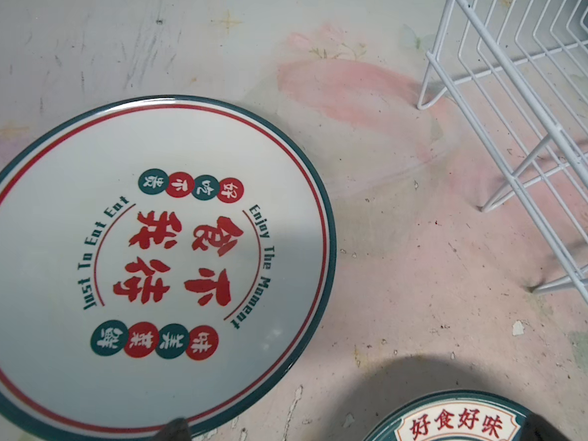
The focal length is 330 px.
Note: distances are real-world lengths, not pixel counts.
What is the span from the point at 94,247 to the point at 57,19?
236 millimetres

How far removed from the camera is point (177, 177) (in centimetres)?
24.9

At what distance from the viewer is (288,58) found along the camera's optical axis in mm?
338

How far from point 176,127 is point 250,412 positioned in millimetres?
186

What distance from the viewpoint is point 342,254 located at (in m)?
0.26

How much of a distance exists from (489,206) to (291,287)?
0.19 meters

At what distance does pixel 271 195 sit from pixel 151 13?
0.773 ft

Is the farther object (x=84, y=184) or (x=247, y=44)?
(x=247, y=44)

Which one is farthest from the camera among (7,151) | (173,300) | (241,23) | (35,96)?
(241,23)

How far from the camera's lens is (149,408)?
0.607 feet

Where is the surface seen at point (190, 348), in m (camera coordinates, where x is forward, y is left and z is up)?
(0.204, 0.057, -0.070)

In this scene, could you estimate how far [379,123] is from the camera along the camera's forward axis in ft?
1.01

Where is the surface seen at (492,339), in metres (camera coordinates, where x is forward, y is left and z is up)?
(0.229, -0.152, -0.086)

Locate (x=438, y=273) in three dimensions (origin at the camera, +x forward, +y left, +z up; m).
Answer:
(0.251, -0.116, -0.041)

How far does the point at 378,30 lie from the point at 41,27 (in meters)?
0.31

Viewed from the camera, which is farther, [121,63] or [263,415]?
[121,63]

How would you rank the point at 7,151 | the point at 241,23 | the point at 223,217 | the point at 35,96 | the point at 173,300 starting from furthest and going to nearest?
the point at 241,23
the point at 35,96
the point at 7,151
the point at 223,217
the point at 173,300

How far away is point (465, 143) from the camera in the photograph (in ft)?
0.98

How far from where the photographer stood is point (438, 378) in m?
0.22

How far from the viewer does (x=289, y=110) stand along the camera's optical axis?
31.3 centimetres

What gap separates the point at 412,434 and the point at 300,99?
26.7 centimetres

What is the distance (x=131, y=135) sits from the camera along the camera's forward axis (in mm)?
253
